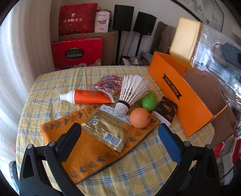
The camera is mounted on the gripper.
Can you estimate how wide the orange ball at 139,117 actually is, in inches? 1.4 inches
Give me the depth of the checked tablecloth at 45,93. [inches] 8.0 inches
For my depth test, please say which of the orange ball at 139,117 and the orange tube at 89,98 is the farther object. the orange tube
